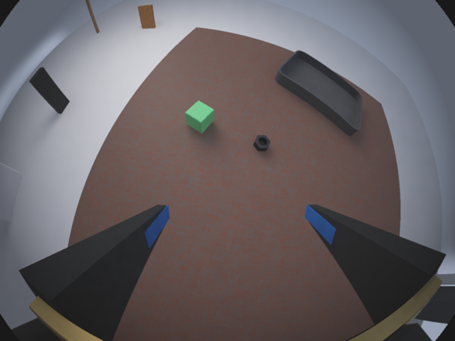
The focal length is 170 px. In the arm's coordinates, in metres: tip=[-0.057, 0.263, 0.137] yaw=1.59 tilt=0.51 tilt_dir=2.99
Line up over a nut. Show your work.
Nut: pixel (263, 139)
Where the gripper would land: (221, 219)
Error right in the image: about 0.072 m
Error up in the image: about 0.140 m
Image right, in the arm's axes = (cos(yaw), sin(yaw)) = (cos(1.59), sin(1.59)) = (-0.019, 1.000)
Image up, in the arm's axes = (-sin(yaw), cos(yaw)) = (-1.000, -0.019)
Move = error right * image right + error up * image up = 0.072 * (-0.019, 1.000) + 0.140 * (-1.000, -0.019) = (-0.141, 0.069) m
Target = tip + move = (-0.057, 0.263) + (-0.141, 0.069) = (-0.198, 0.332) m
Distance to move = sqrt((-0.141)^2 + 0.069^2) = 0.157 m
Lined up before moving (within 0.02 m)? 0.157 >= 0.02, so no
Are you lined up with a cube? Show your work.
Cube: pixel (200, 116)
Where the gripper would land: (221, 219)
Error right in the image: about -0.042 m
Error up in the image: about 0.159 m
Image right, in the arm's axes = (cos(yaw), sin(yaw)) = (cos(1.59), sin(1.59)) = (-0.019, 1.000)
Image up, in the arm's axes = (-sin(yaw), cos(yaw)) = (-1.000, -0.019)
Move = error right * image right + error up * image up = -0.042 * (-0.019, 1.000) + 0.159 * (-1.000, -0.019) = (-0.158, -0.045) m
Target = tip + move = (-0.057, 0.263) + (-0.158, -0.045) = (-0.215, 0.218) m
Distance to move = sqrt((-0.158)^2 + (-0.045)^2) = 0.164 m
Lined up (within 0.02 m)? 0.164 >= 0.02, so no
